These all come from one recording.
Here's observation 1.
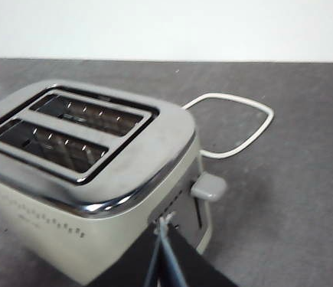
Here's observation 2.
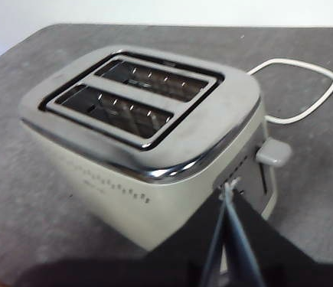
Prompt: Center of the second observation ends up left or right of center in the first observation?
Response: left

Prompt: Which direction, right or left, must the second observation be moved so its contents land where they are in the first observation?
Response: left

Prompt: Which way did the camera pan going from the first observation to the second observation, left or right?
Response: left

